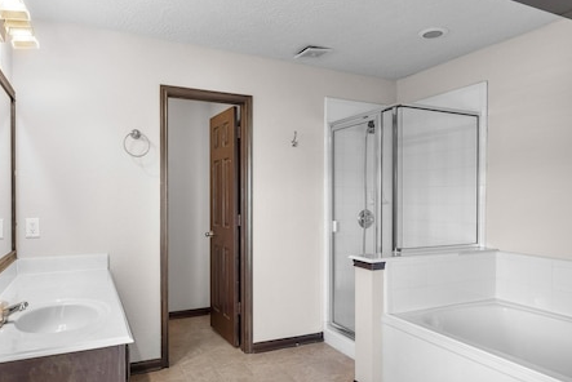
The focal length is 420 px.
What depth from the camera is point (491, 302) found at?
9.88 ft

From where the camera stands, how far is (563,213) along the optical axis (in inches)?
108

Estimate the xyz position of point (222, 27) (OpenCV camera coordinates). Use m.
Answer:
(-0.43, -1.11, 2.86)

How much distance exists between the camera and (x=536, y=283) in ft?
9.46

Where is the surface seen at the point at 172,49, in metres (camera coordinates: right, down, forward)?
(-0.85, -1.05, 3.13)

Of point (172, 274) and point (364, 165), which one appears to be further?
point (172, 274)

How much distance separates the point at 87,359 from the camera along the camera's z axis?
1355 mm

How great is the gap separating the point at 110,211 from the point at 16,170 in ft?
2.01

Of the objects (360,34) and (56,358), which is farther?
(360,34)

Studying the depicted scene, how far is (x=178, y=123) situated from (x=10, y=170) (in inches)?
87.0

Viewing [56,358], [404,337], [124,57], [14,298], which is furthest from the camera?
[124,57]

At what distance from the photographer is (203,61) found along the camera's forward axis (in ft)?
10.6

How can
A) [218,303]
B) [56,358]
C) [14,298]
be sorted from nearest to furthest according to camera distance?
[56,358] → [14,298] → [218,303]

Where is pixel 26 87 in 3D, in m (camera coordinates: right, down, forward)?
(-1.66, -0.66, 2.68)

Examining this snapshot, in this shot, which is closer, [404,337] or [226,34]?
[404,337]

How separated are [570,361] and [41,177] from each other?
11.5 ft

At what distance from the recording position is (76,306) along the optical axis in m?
1.93

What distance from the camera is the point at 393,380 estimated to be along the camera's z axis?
252 cm

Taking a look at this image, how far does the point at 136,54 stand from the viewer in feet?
9.86

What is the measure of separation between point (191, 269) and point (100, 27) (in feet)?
8.68

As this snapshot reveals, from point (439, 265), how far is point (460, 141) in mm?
1110

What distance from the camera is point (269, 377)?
2963 mm

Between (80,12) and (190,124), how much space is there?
201 centimetres
